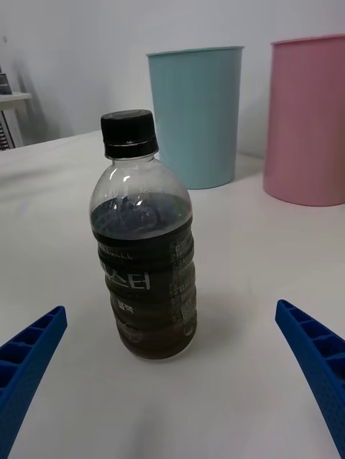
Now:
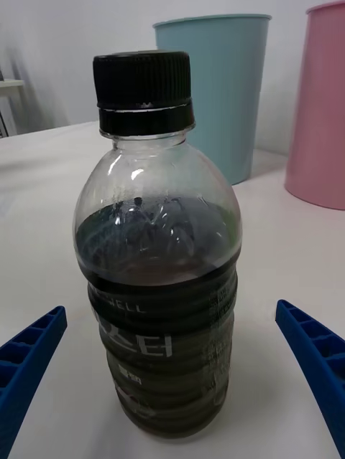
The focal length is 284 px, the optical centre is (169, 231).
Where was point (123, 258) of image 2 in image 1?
[118, 225]
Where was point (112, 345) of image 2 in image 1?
[113, 286]
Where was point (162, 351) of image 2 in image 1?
[144, 285]
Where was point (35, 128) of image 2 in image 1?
[41, 137]
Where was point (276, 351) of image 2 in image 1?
[236, 307]
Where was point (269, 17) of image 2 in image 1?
[242, 47]
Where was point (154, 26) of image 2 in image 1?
[147, 55]
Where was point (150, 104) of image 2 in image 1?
[131, 141]
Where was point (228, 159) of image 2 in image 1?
[212, 164]
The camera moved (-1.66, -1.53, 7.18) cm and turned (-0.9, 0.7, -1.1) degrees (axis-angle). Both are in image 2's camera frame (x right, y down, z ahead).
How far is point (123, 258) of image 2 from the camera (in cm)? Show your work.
Match in image 1: (118, 225)
Lens distortion: small
With the camera's turn undone = (118, 225) rotated by (0.9, -0.7, 1.1) degrees = (115, 220)
Shift in y = 220 − 258 = -38 px
Pixels from centre = 220 − 231 = -11 px
Depth = (focal length × move down − pixels from centre × move ahead) ÷ shift = (284 × (-1.53) − (-11) × 7.18) ÷ (-38) = (-434.52 − (-78.98)) ÷ (-38) = -355.54 ÷ (-38) = 9.4 cm
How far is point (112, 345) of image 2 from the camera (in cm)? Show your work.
Match in image 1: (113, 286)
Lens distortion: small
With the camera's turn undone = (113, 286) rotated by (0.9, -0.7, 1.1) degrees = (109, 280)
Shift in y = 280 − 345 = -65 px
Pixels from centre = 280 − 231 = 49 px
Depth = (focal length × move down − pixels from centre × move ahead) ÷ shift = (284 × (-1.53) − 49 × 7.18) ÷ (-65) = (-434.52 − 351.82) ÷ (-65) = -786.34 ÷ (-65) = 12.1 cm
